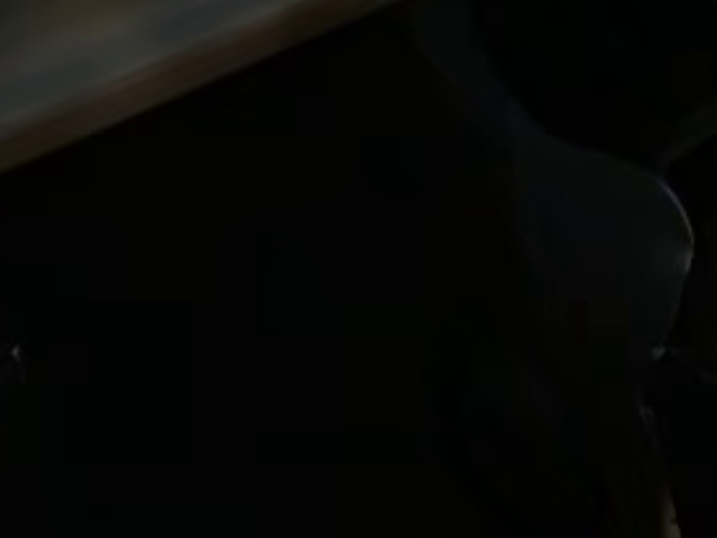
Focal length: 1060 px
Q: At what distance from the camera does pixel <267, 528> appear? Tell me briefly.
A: 48.7 cm from the camera.
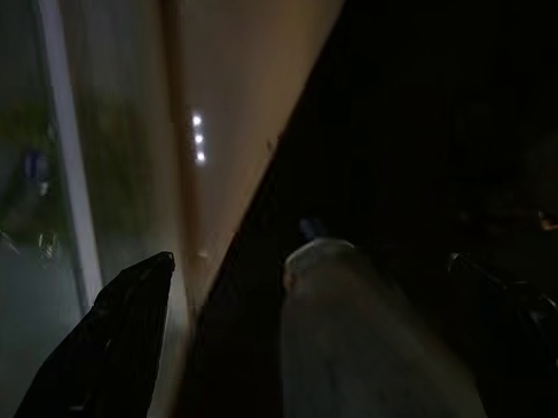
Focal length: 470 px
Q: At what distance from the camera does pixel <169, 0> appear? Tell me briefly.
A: 61.9 cm from the camera.
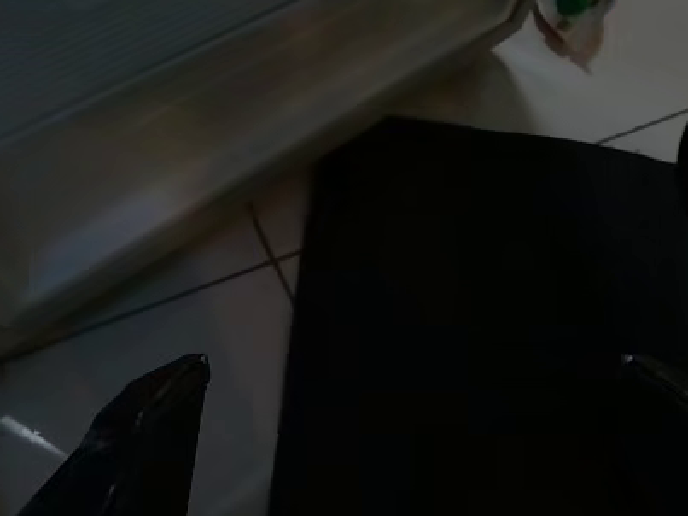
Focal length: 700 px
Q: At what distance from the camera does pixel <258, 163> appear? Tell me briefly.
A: 55.7 cm from the camera.
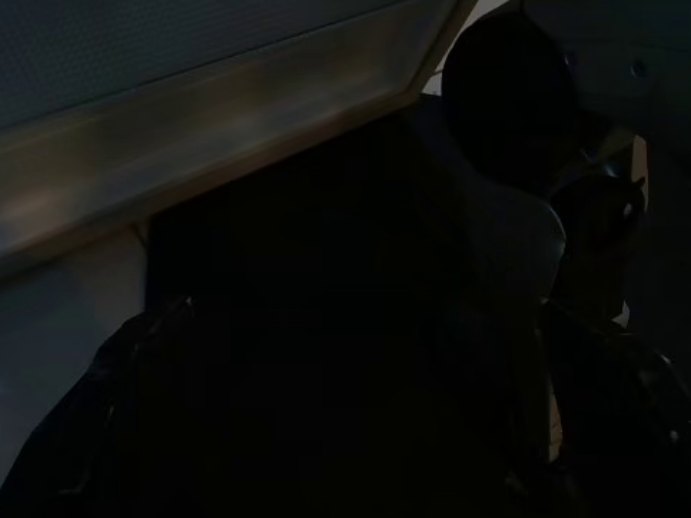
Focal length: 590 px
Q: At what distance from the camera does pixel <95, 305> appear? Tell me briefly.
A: 48.1 cm from the camera.
